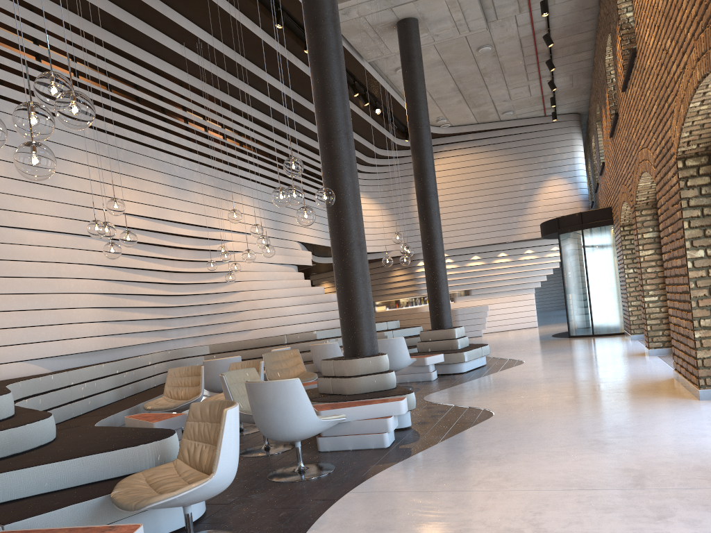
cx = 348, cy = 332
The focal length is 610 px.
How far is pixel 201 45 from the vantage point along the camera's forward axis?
9441mm

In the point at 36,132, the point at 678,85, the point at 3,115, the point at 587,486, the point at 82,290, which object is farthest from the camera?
the point at 82,290

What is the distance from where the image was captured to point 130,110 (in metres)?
8.64

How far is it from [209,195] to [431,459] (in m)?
7.21

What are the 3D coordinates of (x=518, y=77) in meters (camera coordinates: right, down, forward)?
(3.95, -5.93, 14.22)

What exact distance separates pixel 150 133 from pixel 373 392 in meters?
5.55

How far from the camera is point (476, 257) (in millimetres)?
18859

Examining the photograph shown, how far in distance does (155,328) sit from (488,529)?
7.61 meters

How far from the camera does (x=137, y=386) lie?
8854 mm

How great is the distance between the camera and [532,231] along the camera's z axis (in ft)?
58.9

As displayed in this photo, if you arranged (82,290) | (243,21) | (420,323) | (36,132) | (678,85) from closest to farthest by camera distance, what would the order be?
1. (36,132)
2. (678,85)
3. (82,290)
4. (243,21)
5. (420,323)

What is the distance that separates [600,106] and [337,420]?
11827 millimetres

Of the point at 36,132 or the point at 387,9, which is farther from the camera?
the point at 387,9

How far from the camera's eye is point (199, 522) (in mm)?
3809

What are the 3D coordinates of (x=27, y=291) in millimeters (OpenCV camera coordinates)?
(-3502, -454, 6679)

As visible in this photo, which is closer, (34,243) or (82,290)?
(34,243)

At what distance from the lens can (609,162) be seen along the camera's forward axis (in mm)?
12597

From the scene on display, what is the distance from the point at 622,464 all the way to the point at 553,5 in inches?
383

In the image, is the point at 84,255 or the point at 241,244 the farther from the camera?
the point at 241,244

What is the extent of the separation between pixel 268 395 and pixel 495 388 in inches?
163

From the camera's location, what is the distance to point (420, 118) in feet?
34.1

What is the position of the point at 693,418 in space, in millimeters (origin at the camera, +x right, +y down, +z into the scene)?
(2796, 692, 4953)

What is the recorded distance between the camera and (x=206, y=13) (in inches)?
352
